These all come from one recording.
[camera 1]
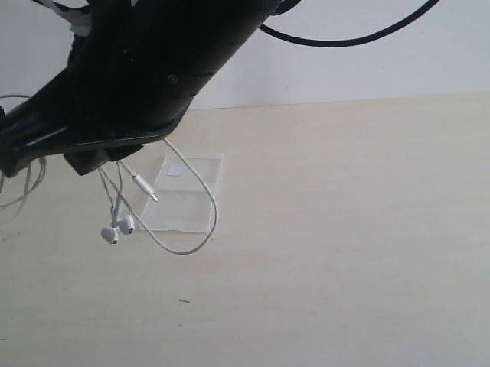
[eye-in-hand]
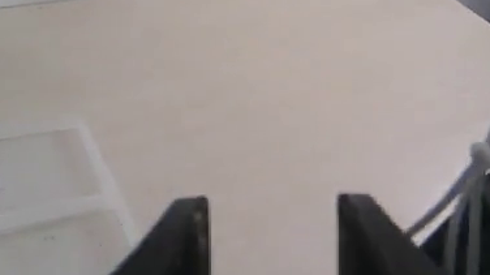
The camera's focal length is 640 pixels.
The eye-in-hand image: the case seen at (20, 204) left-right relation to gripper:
left
